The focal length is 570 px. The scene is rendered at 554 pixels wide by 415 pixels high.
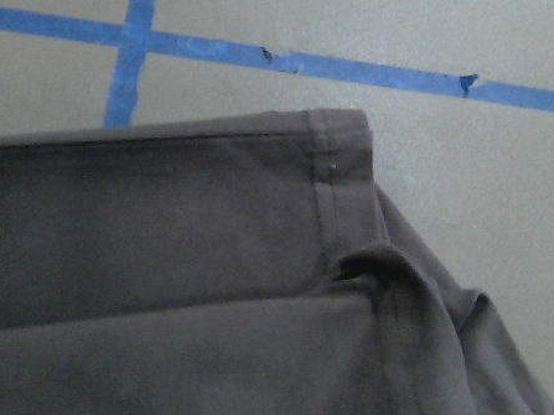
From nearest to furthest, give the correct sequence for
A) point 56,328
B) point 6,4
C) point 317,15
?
point 56,328, point 6,4, point 317,15

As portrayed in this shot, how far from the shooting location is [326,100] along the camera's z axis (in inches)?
8.42

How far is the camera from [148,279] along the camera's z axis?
0.578 feet

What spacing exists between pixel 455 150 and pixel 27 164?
0.150 metres

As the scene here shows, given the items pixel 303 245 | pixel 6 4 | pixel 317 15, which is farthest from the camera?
pixel 317 15

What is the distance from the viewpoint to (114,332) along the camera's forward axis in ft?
0.547

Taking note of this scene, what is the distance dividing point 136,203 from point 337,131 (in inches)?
2.87

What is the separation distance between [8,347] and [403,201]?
0.437 ft

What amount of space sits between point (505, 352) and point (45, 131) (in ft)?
0.544

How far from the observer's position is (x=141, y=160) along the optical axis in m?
0.189

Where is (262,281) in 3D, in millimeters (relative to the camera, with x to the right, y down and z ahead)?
(-5, 24, 182)

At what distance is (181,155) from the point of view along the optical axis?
191 millimetres

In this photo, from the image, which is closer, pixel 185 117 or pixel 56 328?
pixel 56 328

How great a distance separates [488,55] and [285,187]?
109 millimetres

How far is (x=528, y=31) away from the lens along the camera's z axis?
0.244 m

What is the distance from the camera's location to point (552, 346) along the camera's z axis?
0.618ft

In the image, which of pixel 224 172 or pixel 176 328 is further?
pixel 224 172

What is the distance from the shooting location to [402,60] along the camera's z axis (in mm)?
227

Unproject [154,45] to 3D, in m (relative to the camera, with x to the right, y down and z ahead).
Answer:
(-0.045, -0.060, 0.212)

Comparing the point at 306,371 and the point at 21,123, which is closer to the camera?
the point at 306,371

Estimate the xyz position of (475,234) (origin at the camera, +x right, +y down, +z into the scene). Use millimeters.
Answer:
(69, 10, 200)

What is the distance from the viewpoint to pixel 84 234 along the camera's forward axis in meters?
0.178
